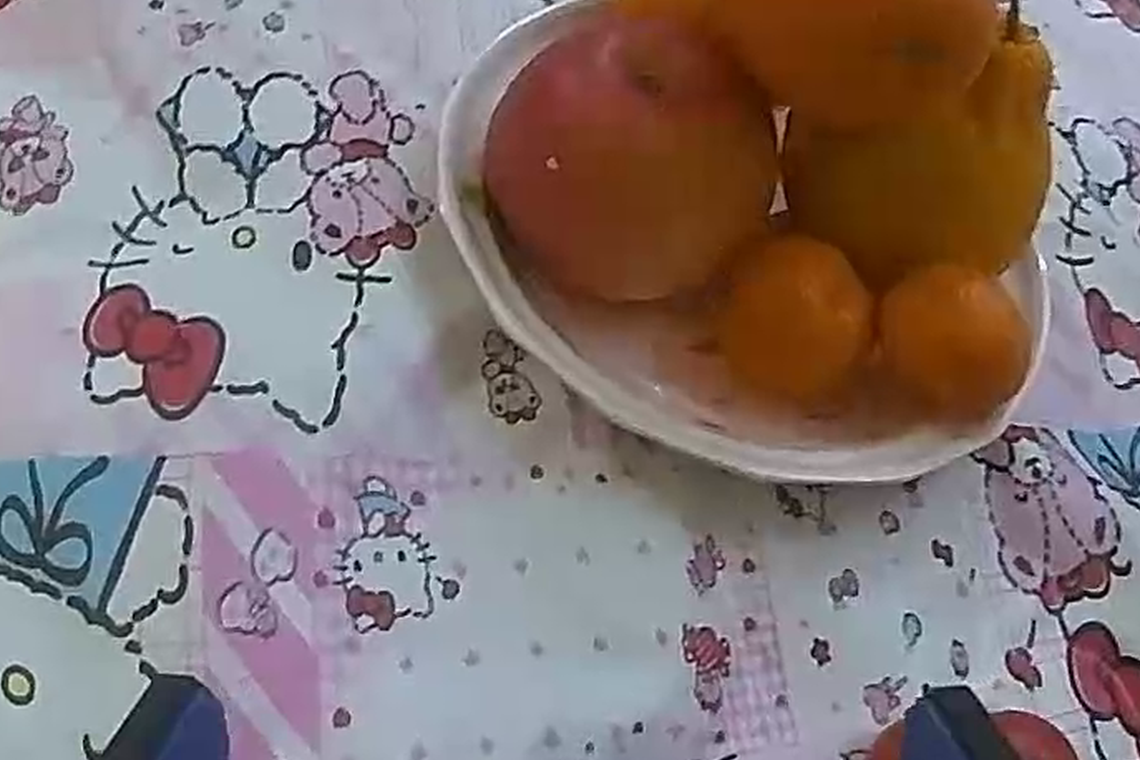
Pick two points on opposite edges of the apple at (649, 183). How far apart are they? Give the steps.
Physical span ≈ 7.5 cm
Edge pixels: (533, 60), (725, 264)
Span in the image = √((725 − 533)² + (264 − 60)²) = 280 px
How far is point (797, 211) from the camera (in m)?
0.291
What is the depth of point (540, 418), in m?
0.272
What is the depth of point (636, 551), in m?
0.259
